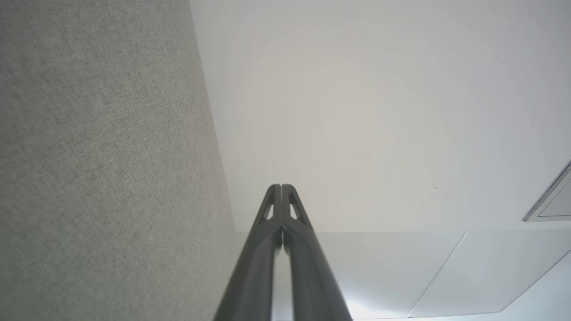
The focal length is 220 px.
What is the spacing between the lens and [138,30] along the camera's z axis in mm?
200

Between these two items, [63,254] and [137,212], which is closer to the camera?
[63,254]

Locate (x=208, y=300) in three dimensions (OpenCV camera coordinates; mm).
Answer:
(-124, 234, 342)

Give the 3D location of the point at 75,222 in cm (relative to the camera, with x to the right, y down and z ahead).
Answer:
(-13.9, 4.5, 13.8)

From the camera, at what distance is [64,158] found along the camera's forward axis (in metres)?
0.131

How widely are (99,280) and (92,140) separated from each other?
0.104 metres

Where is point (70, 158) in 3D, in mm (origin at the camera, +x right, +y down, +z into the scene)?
(-139, 2, 135)

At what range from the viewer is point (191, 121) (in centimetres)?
30.7

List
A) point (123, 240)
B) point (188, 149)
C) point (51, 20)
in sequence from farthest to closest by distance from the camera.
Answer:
1. point (188, 149)
2. point (123, 240)
3. point (51, 20)

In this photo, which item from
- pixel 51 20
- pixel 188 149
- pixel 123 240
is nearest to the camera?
pixel 51 20

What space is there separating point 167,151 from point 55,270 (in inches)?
5.49

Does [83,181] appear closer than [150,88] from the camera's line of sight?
Yes

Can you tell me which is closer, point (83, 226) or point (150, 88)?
point (83, 226)

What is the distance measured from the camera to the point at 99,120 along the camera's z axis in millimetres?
157

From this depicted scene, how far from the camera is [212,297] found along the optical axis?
14.07 inches

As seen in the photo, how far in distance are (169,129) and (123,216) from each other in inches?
4.18

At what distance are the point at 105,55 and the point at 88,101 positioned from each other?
0.042 m

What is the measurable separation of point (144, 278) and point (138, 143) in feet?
0.420

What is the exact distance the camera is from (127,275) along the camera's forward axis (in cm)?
18.0

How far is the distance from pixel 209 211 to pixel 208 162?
82 millimetres

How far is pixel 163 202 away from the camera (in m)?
0.231

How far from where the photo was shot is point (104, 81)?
0.161 metres

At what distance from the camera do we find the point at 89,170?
0.488 feet
